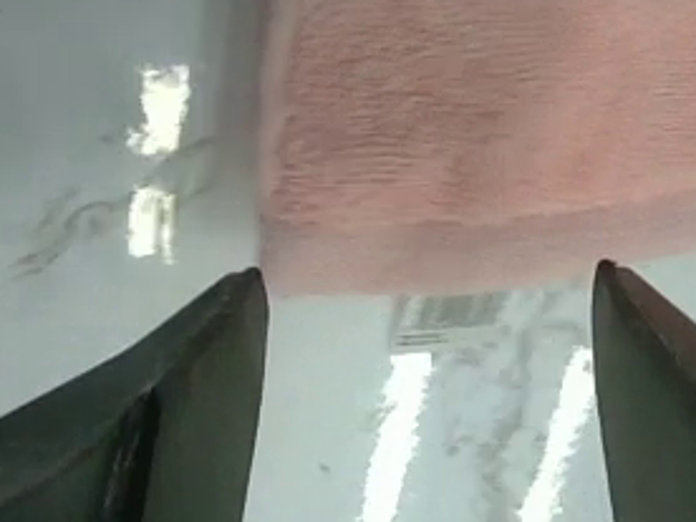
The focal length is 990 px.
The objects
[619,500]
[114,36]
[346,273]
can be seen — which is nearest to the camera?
[619,500]

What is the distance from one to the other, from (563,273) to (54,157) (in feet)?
0.406

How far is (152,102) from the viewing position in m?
0.169

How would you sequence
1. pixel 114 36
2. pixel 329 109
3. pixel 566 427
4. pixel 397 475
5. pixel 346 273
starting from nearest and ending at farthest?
pixel 114 36 < pixel 329 109 < pixel 346 273 < pixel 397 475 < pixel 566 427

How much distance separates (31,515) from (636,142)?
0.183 meters

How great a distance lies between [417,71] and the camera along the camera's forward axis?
18.7 cm

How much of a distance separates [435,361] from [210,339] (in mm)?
122

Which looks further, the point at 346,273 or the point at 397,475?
the point at 397,475

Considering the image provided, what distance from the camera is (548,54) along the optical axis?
0.197 m

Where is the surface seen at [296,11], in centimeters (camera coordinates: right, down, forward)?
(-0.9, -4.3, 17.0)

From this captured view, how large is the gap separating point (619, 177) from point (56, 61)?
0.130m

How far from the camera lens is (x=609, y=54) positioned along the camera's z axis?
0.674ft

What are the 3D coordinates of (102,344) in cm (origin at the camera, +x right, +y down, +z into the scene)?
(-4.6, 1.5, 19.1)

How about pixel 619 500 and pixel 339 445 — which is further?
pixel 339 445

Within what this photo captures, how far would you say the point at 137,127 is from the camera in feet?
0.561

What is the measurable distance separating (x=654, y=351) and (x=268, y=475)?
137 millimetres

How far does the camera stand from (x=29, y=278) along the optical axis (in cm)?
17.8

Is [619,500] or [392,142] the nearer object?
[619,500]

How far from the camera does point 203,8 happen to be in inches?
6.47

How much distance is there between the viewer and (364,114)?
18.7cm

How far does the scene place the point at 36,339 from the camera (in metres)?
0.185

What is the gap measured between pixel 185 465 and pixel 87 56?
8.0cm

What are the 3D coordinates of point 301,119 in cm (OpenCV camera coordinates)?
(-0.8, -2.6, 18.2)
